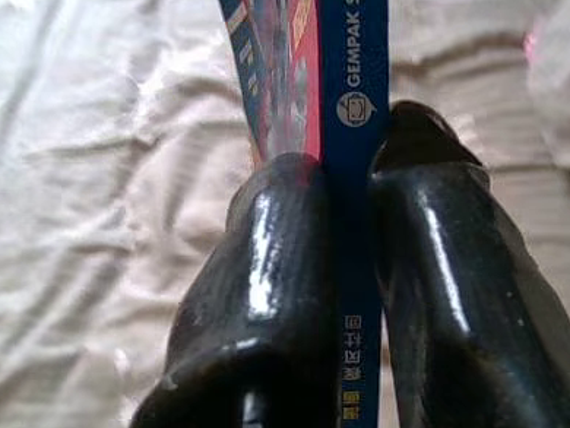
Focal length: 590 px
(1) What's the distance from my viewpoint to the point at [62, 403]?
Solution: 420 millimetres
(2) camera to the point at [478, 107] distance pls
Solution: 545 millimetres
(3) Assess if the point at [51, 140] is at a larger distance from the camera than the point at [363, 365].
Solution: yes
(4) Estimate, in the real 3D scene, the distance from the point at [557, 216] to the point at [363, 365].
Solution: 403 millimetres
(5) Depth of the point at [557, 216] from the viewer?
Solution: 448 millimetres
(6) What's the distance between the point at [51, 140] and the point at [478, 107]?
Solution: 428 millimetres
(7) What's the z-distance of the point at [240, 43] from the camera?
Solution: 190 millimetres
(8) Tell me how far into the scene the point at [569, 105] sits, measured from the camera.
Solution: 434 millimetres
